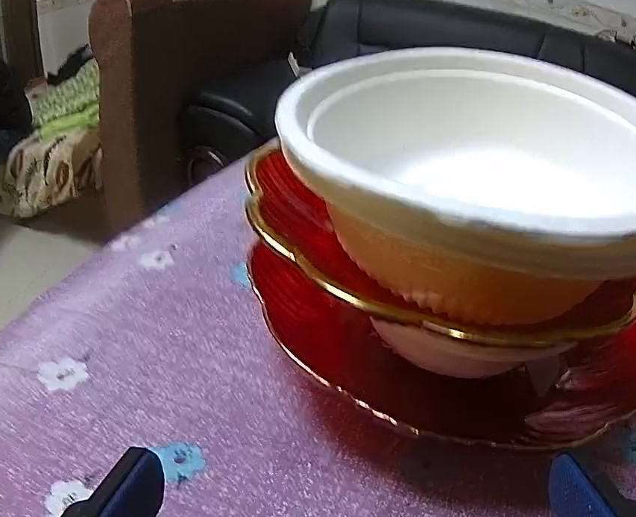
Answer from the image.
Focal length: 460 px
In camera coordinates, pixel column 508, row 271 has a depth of 109 mm.
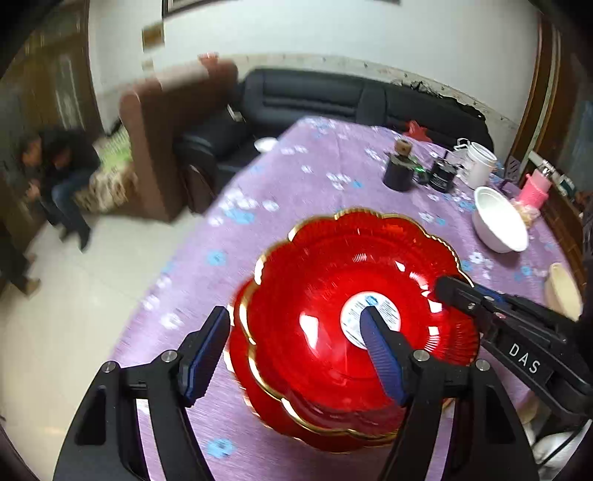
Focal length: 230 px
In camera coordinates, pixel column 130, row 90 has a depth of 659 mm.
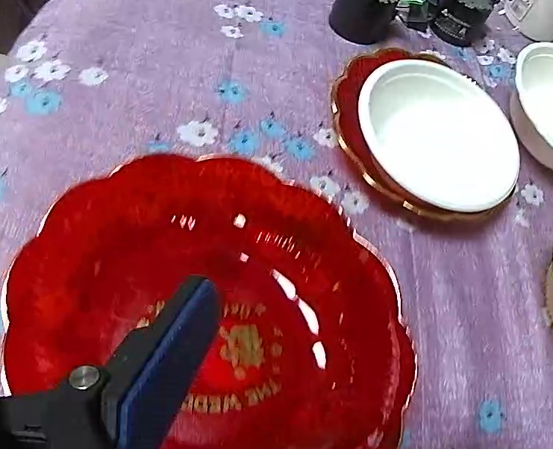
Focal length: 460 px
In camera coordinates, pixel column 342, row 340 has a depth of 253 mm.
